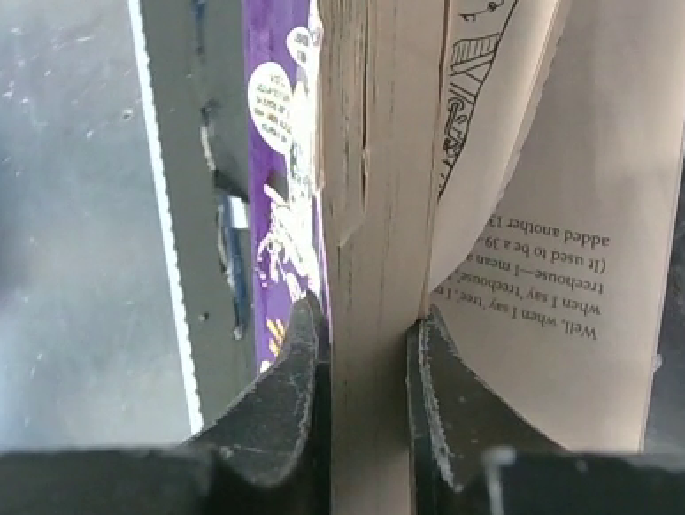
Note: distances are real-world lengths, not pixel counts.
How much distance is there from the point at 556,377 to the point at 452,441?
0.234 feet

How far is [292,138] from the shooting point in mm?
188

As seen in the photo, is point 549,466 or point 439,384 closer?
point 549,466

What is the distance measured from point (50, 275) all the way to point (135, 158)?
6.21 inches

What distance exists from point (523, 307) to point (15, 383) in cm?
57.4

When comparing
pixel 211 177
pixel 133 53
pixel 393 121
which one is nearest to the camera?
pixel 393 121

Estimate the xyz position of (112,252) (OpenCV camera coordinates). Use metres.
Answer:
(-0.152, -0.004, 0.468)

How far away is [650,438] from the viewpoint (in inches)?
9.15

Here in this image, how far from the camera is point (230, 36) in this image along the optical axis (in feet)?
1.170

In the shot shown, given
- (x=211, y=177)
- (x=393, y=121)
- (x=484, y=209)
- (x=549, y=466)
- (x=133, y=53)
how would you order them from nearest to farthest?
(x=549, y=466)
(x=393, y=121)
(x=484, y=209)
(x=211, y=177)
(x=133, y=53)

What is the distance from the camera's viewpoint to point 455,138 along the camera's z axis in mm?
135

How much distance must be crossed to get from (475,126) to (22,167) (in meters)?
0.502

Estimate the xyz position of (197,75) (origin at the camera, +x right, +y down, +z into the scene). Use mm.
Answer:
(-79, -100, 380)

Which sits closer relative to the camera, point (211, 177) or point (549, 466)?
point (549, 466)

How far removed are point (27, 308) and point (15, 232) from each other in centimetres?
6.2

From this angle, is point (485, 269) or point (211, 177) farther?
point (211, 177)

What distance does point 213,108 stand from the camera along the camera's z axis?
0.374 meters

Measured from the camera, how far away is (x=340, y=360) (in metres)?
0.121

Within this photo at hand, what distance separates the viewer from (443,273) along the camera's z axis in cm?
13.5

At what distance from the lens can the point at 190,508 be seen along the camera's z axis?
1.52 inches

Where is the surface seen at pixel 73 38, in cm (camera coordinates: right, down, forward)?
(-18.1, -14.9, 47.1)

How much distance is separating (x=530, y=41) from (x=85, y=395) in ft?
1.570

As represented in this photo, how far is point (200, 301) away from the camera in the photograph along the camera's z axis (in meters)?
0.404
